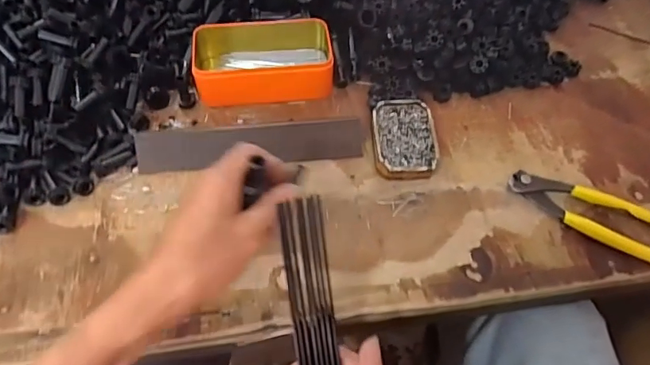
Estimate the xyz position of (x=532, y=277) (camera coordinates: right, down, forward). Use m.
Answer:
(0.180, 0.082, 0.410)

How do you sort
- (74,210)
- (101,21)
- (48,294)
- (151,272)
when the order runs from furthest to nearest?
(101,21)
(74,210)
(48,294)
(151,272)

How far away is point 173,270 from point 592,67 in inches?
20.06

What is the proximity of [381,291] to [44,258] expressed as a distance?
290mm

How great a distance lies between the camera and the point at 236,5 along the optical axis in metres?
0.54

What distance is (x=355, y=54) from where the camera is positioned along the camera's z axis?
0.54 meters

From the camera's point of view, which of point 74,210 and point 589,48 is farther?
point 589,48

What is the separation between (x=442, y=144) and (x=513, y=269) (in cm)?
14.6

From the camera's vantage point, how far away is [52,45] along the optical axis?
0.49 m

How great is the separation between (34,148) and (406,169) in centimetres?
34.9

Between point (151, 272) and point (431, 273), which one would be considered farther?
point (431, 273)

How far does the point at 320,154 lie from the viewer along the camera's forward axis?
1.568 ft

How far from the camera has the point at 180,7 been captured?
0.55m

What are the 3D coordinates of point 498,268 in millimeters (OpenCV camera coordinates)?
(153, 76, 416)

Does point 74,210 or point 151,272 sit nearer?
point 151,272

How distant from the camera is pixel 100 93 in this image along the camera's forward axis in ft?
1.59

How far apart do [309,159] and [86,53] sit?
0.833ft

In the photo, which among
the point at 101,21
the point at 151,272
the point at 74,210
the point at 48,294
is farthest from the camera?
the point at 101,21

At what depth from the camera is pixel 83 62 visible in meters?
0.49

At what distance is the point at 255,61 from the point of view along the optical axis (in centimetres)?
54.6

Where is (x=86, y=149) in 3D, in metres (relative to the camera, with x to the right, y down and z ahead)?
(-0.230, -0.031, 0.468)

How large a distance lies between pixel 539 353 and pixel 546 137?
0.705 feet

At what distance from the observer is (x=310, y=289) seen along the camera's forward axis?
0.33m
